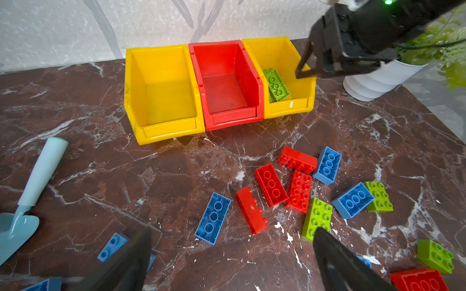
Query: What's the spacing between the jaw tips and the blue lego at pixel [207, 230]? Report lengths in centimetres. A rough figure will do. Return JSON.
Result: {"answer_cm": 17}
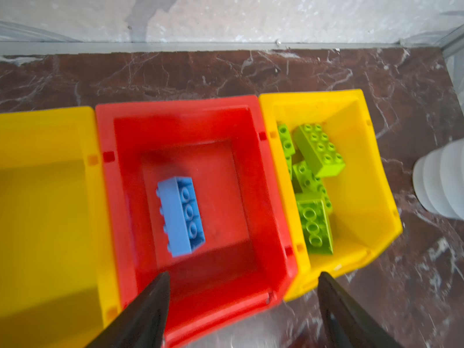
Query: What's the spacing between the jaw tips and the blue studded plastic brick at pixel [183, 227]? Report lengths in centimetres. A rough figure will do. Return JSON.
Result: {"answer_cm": 9}
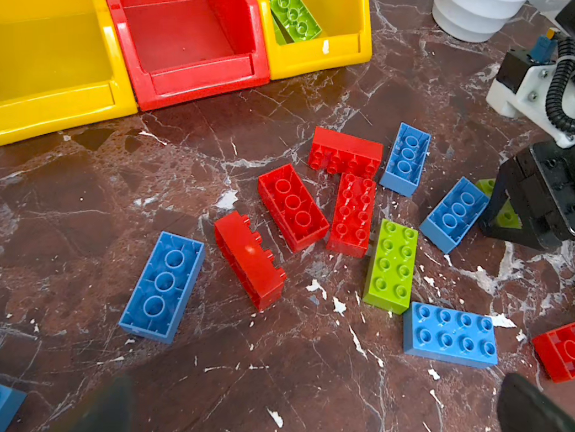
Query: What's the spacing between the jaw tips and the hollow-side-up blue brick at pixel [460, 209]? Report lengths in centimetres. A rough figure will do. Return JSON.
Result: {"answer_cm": 27}
